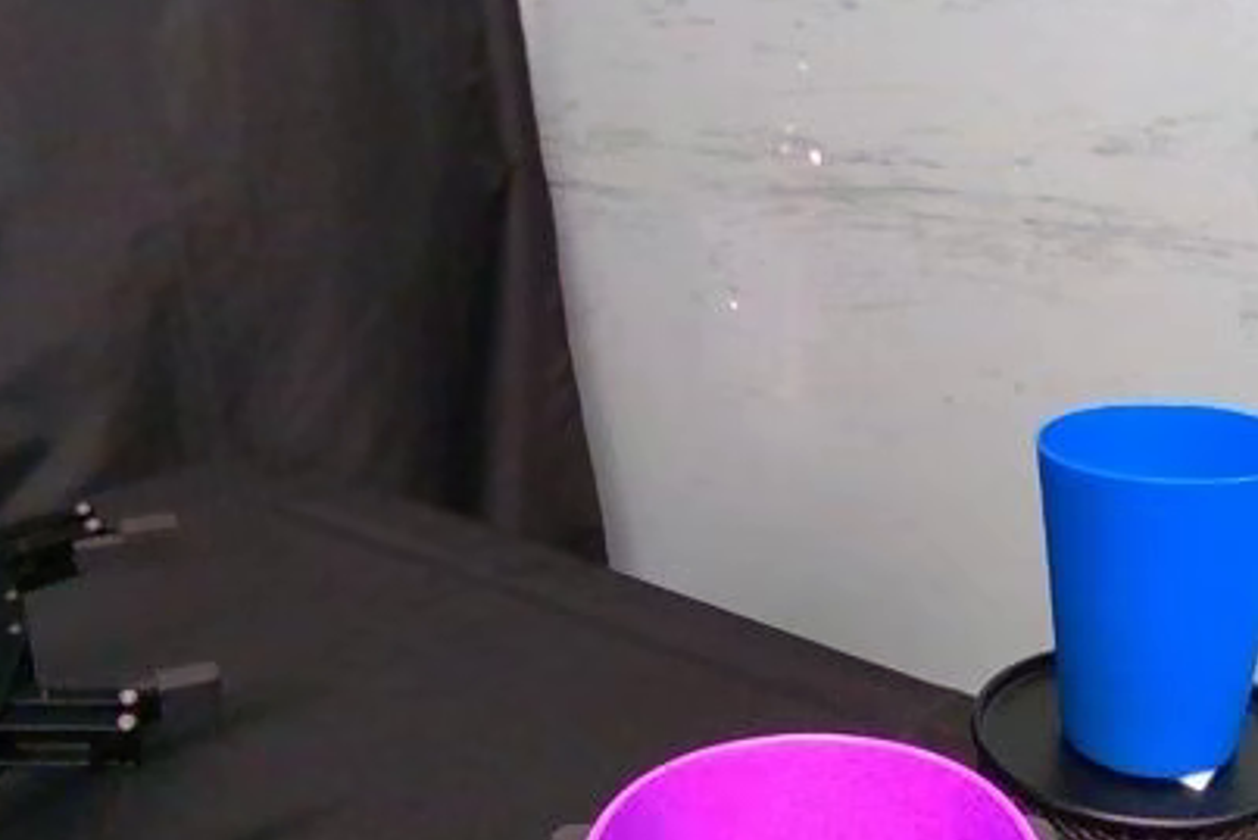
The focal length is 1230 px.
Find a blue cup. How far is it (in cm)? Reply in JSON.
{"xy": [1169, 498], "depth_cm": 27.2}
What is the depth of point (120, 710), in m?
0.366
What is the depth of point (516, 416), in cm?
103.7
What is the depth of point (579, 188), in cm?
102.4
